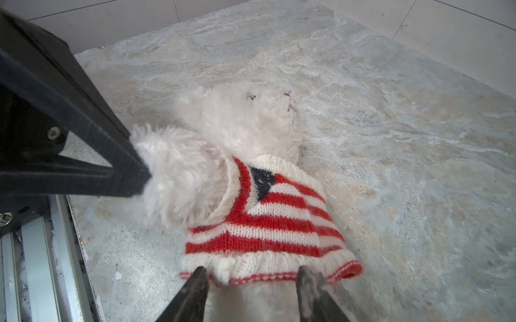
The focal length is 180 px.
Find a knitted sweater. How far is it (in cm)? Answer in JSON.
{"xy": [273, 231], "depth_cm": 10.4}
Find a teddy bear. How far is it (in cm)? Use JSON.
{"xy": [228, 187], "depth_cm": 9.9}
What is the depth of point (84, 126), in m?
0.072
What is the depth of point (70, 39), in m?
0.422
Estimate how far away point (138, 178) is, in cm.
8.2
